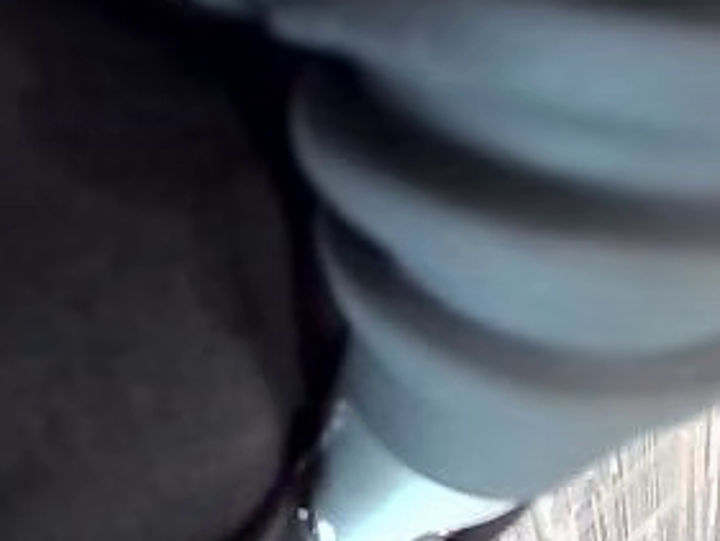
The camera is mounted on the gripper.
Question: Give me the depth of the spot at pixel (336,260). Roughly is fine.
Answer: About 3 inches.

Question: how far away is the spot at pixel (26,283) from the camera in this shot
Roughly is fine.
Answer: About 3 inches.

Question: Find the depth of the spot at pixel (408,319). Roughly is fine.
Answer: About 3 inches.

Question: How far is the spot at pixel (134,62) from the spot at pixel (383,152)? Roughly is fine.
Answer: About 1 inch.

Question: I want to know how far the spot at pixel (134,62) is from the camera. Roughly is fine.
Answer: About 3 inches.

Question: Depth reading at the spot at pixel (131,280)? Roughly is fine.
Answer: About 3 inches.

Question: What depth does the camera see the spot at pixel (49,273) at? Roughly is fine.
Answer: About 3 inches.

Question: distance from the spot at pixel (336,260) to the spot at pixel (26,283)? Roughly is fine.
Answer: About 1 inch.

